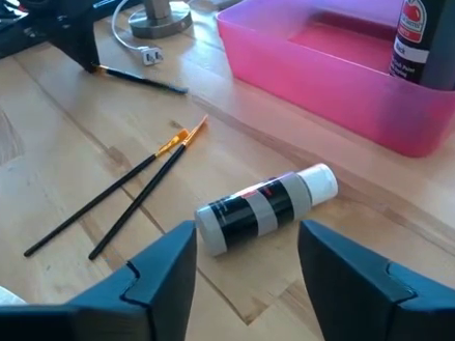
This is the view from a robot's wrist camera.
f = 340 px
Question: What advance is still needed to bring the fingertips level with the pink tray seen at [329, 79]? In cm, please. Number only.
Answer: 20

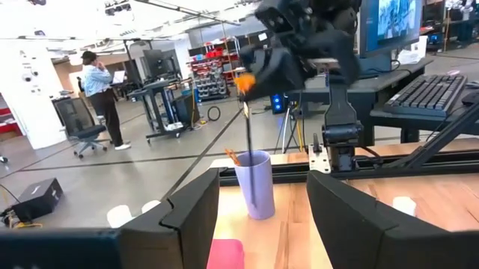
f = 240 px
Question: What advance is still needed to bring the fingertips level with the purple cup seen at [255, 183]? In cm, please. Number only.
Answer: 32

